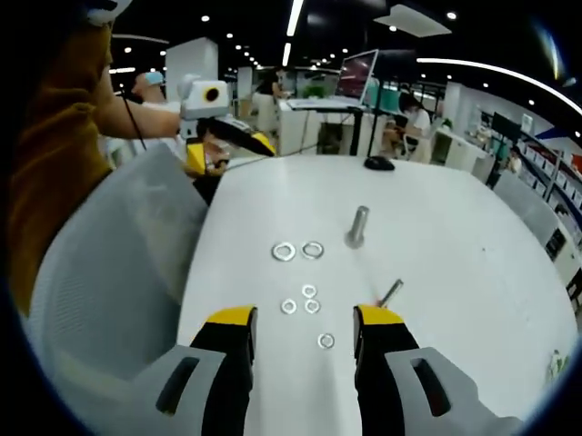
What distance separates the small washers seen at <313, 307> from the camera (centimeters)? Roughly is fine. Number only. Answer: 22
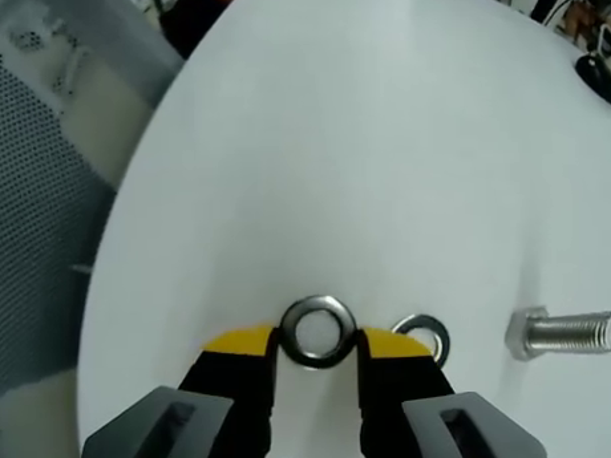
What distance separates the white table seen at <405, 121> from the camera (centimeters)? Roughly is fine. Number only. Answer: 16
